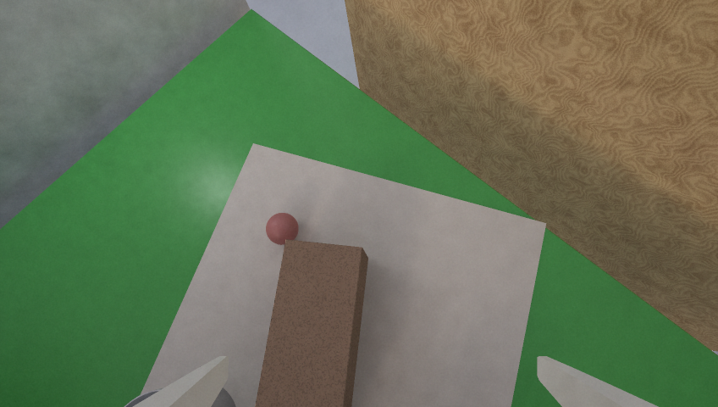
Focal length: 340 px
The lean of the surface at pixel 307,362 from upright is 90 deg.
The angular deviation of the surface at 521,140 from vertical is 0 deg.
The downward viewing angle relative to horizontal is 72 deg.
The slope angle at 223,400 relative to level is 86 deg.
